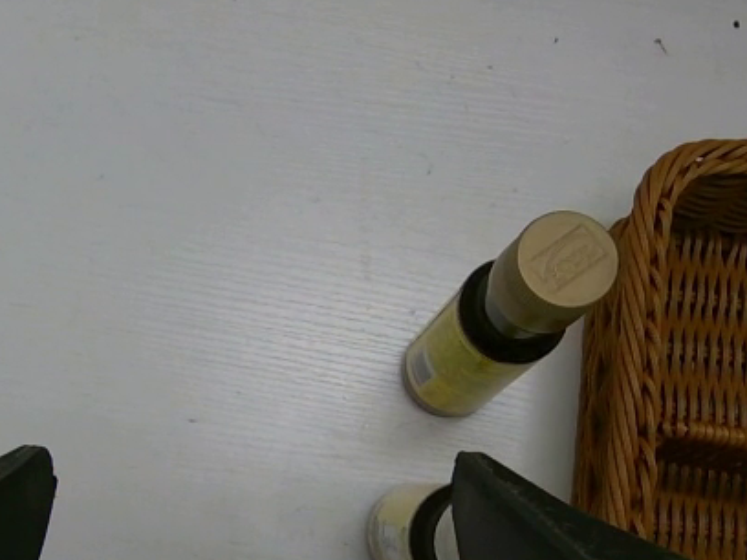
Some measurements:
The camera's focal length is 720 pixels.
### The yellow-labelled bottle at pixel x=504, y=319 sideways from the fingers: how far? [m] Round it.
right by 0.07

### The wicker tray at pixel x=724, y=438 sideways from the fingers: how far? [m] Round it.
right by 0.17

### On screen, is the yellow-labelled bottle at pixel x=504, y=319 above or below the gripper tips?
Above

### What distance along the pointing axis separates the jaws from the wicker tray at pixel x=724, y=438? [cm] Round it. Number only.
7

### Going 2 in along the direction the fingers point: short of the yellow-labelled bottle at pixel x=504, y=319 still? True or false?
True

